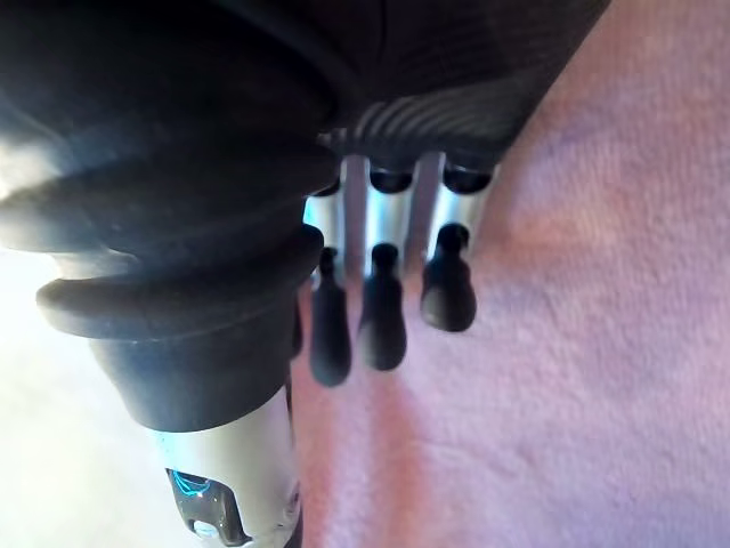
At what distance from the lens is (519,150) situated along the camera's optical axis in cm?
11.9

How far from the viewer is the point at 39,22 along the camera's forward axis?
0.03m

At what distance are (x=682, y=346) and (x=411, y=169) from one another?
0.12 metres

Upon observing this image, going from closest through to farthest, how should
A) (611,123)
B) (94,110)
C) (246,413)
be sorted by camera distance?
(94,110), (246,413), (611,123)

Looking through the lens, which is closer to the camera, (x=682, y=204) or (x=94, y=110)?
(x=94, y=110)

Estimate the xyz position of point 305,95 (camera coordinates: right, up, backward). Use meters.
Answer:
(-0.008, 0.029, -0.052)

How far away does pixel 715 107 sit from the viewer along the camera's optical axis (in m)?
0.10

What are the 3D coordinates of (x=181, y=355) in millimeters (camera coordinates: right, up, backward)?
(-32, -13, -64)

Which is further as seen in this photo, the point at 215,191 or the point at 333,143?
the point at 333,143

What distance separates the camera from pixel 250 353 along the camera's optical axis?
0.07 metres

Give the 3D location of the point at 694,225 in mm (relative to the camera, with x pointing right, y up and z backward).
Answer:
(108, 20, -109)

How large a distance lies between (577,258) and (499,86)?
79 mm

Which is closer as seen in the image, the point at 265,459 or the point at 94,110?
the point at 94,110

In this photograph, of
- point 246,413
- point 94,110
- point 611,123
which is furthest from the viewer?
point 611,123

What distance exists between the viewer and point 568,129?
110 millimetres

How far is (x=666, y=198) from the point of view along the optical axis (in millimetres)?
110

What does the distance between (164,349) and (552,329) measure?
135mm

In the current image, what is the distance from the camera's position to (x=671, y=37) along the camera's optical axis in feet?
0.30

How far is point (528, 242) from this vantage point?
0.424 ft

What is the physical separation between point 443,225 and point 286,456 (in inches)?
3.63

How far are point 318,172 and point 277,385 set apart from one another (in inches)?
1.91

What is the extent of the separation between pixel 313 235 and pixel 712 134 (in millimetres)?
120

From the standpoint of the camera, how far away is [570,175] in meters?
0.12
